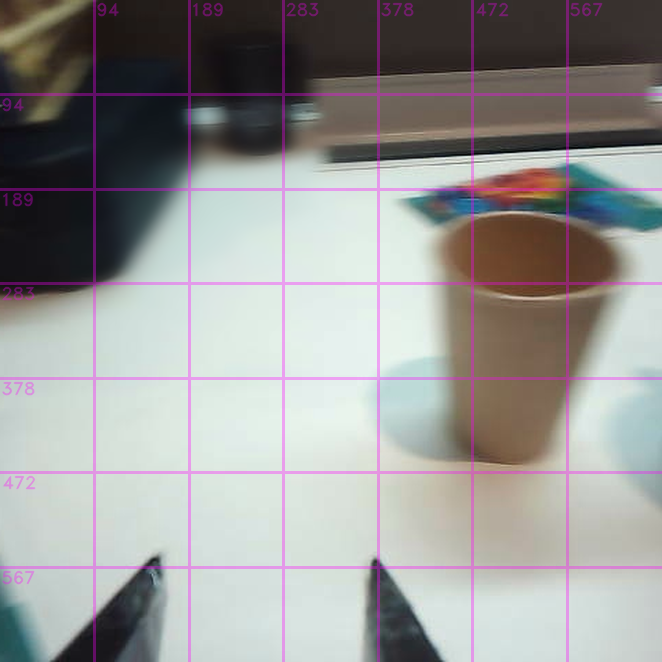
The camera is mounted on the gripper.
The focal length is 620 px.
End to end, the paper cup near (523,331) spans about 11 cm.
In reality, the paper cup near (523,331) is 6 cm wide.
